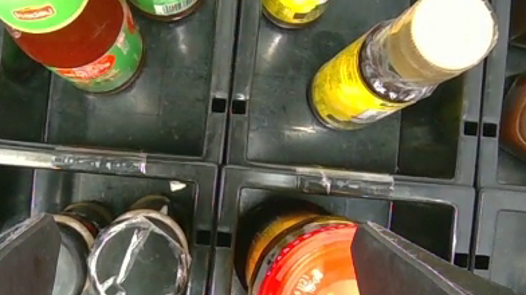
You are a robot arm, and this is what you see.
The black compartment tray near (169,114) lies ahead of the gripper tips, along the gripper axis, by 15.5 cm.
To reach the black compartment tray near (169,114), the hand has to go left.
